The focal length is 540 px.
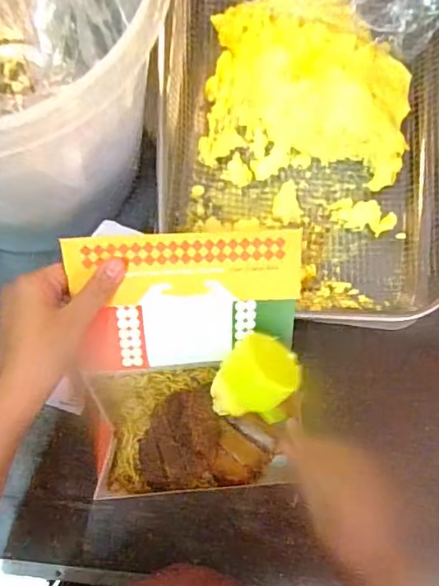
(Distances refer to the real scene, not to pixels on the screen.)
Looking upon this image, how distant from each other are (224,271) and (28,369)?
6.33 inches

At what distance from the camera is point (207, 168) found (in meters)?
0.552

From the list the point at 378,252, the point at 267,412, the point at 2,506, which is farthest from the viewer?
the point at 378,252

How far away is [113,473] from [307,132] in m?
0.372

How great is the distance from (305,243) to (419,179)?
128mm

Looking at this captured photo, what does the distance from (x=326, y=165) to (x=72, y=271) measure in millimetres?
293

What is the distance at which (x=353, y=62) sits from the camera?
55.4 cm

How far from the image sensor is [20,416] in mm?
349

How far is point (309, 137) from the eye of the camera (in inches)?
22.30

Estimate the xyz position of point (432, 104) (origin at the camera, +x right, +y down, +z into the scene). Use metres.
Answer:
(0.205, -0.174, 0.570)

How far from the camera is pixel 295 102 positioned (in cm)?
56.6

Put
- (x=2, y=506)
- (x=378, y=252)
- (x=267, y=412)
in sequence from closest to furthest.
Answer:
(x=267, y=412), (x=2, y=506), (x=378, y=252)

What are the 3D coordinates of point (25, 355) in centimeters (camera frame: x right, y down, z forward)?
(-13.0, 4.3, 36.2)

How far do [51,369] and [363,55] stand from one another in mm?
407

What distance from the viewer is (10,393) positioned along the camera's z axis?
34.9cm

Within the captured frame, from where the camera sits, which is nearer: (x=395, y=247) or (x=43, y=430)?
(x=43, y=430)

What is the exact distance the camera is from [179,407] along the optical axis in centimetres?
43.7

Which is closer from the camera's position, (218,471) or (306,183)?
(218,471)

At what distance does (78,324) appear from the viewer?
15.41 inches

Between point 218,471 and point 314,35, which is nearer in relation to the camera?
point 218,471

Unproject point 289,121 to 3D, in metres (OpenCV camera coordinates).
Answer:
(0.068, -0.158, 0.569)

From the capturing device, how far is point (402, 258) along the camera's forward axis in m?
0.545

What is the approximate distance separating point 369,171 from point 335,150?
42mm
